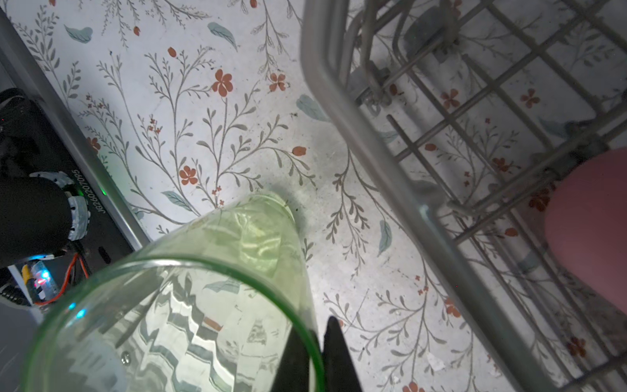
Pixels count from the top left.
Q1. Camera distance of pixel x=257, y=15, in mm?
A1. Roughly 203 mm from the viewpoint.

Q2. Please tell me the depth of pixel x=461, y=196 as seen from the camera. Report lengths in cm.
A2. 19.3 cm from the camera.

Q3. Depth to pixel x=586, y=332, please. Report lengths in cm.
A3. Depth: 18.9 cm.

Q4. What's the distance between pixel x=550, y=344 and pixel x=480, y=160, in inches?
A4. Looks like 5.4 in.

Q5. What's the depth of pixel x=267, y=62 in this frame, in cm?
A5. 20.5 cm from the camera.

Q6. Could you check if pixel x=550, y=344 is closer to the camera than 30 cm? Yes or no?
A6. yes

